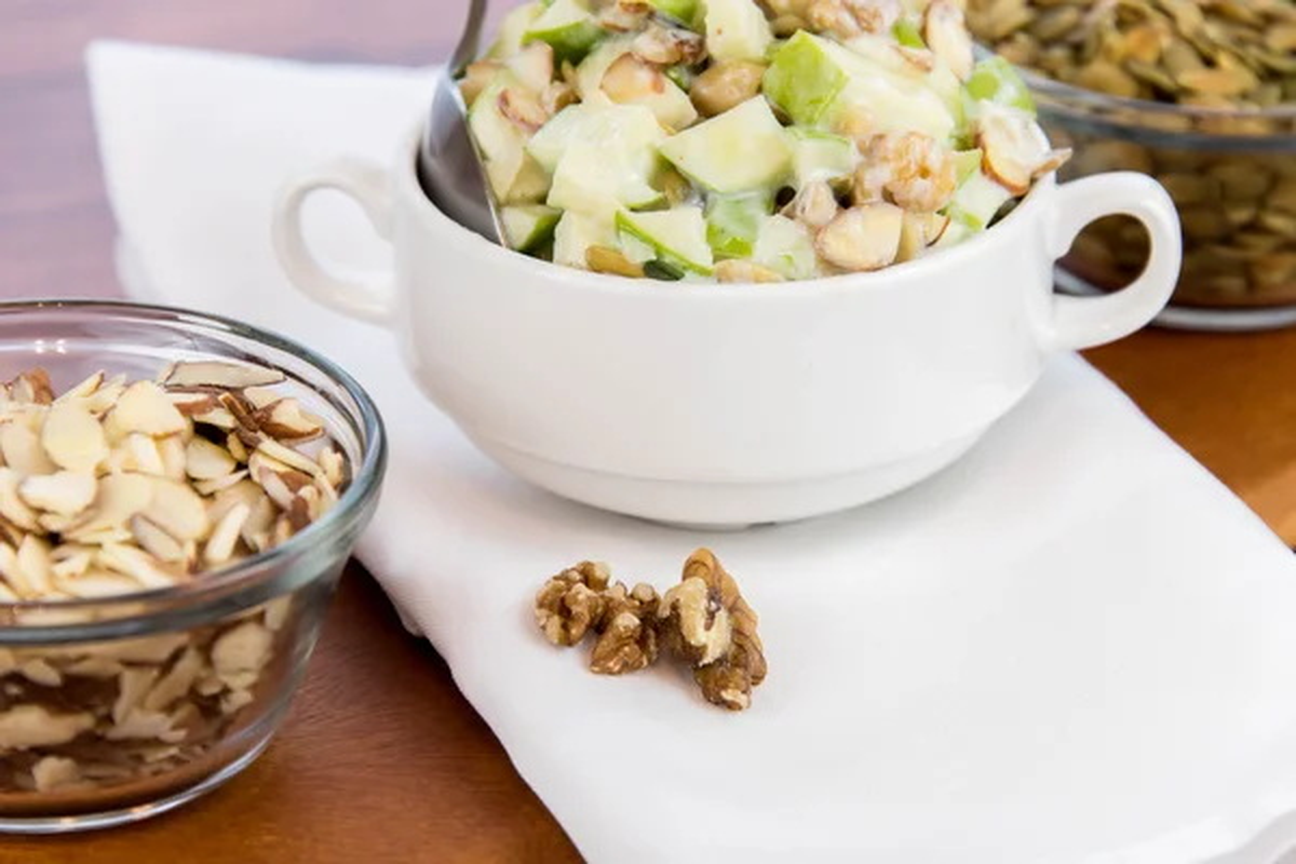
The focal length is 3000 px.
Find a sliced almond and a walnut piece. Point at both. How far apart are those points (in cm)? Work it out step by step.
Sliced almond: at (221, 374), depth ≈ 50.6 cm
Walnut piece: at (713, 631), depth ≈ 48.0 cm
Difference across the image ≈ 9.2 cm
Depth difference = 50.6 − 48.0 = 2.6 cm
Straight-line distance = √(difference across the image² + depth difference²) = √(9.2² + 2.6²) = 9.6 cm
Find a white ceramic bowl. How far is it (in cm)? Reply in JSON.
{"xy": [729, 351], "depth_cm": 49.1}
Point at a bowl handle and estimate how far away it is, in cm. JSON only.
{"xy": [1143, 290], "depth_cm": 53.9}
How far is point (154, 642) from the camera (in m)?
0.45
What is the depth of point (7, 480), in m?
0.46
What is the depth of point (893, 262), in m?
0.50
